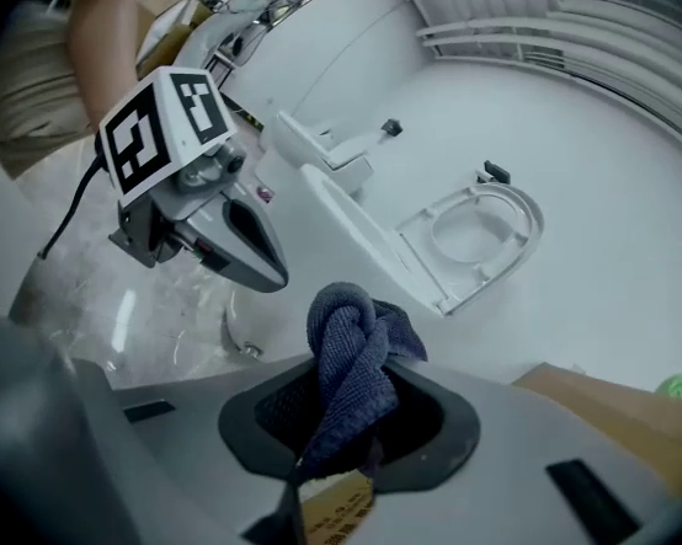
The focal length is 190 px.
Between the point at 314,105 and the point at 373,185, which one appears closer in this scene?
the point at 373,185

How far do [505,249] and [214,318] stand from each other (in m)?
0.858

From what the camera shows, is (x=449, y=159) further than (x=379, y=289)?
Yes

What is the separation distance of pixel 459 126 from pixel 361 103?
1590 millimetres

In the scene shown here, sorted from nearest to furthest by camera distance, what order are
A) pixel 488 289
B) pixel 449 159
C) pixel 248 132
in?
pixel 488 289, pixel 449 159, pixel 248 132

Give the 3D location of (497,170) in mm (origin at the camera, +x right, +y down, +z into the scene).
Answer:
(787, -512, 682)

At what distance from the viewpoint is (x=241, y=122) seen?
5.289 ft

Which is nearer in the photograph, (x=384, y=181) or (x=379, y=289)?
(x=379, y=289)

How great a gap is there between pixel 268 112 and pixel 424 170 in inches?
80.20

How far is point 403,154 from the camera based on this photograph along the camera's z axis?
4.136 ft

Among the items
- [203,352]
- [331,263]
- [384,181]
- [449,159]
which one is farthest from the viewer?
[384,181]

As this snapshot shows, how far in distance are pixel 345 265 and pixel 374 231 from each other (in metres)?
0.356

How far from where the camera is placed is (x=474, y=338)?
2.142ft

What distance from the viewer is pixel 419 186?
3.515 feet

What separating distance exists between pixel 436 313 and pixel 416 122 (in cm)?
172.1

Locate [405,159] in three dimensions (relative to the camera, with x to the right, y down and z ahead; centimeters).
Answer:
(48.4, -86.1, 122.6)

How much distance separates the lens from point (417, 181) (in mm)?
1088

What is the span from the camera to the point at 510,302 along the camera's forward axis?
23.52 inches

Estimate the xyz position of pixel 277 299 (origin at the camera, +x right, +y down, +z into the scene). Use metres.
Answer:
(-0.113, 0.049, 0.327)

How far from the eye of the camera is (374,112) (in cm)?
178.9

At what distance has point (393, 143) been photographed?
4.524 feet

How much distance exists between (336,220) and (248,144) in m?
1.752

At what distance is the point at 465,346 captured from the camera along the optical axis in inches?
26.24
